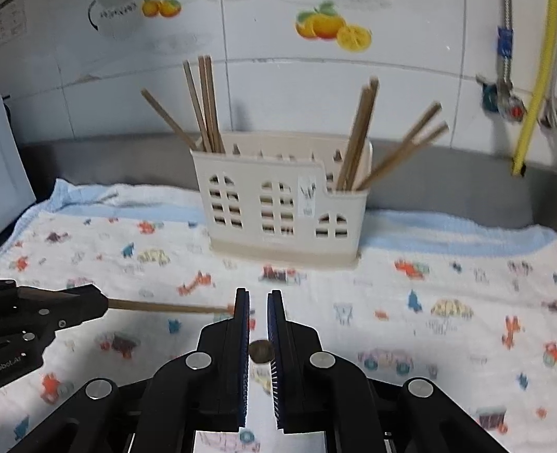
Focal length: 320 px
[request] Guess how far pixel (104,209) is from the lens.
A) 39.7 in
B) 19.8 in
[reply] B
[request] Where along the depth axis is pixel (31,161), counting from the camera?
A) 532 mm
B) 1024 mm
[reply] A
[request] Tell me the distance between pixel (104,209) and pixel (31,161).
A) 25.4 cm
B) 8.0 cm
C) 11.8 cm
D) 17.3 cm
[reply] A
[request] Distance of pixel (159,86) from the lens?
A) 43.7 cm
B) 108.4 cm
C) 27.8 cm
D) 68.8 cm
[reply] A
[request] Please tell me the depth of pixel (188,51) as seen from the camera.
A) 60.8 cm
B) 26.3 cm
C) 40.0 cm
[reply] C
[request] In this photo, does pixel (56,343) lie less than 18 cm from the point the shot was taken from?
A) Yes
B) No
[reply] B
